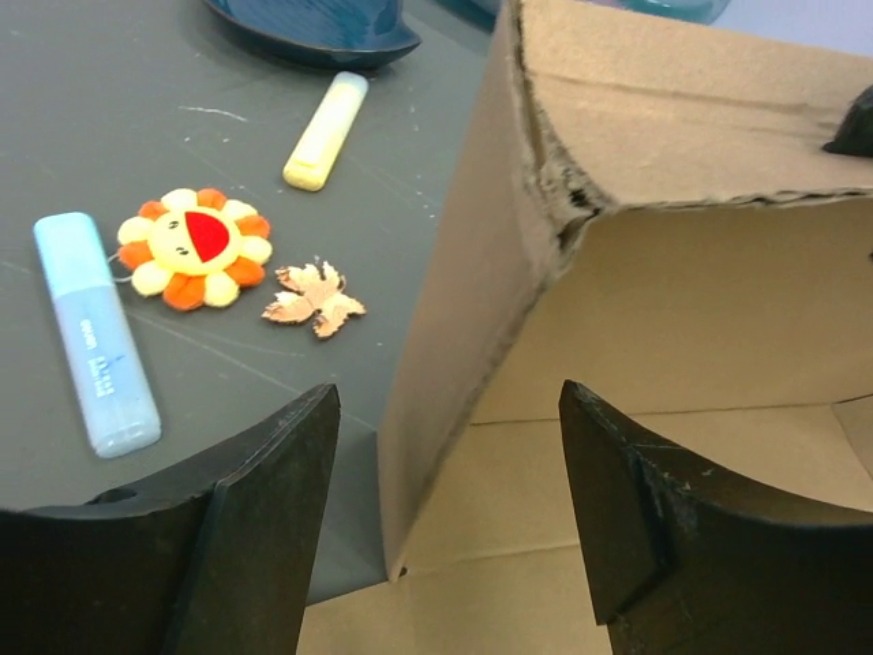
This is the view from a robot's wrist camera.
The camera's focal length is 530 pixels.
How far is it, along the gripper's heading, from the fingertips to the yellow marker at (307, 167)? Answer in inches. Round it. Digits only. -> 7
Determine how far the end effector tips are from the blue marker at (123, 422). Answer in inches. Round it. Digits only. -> 5
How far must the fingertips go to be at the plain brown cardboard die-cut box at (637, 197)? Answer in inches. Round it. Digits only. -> 4
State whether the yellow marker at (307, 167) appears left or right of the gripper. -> left
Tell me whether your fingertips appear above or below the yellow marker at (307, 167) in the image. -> below
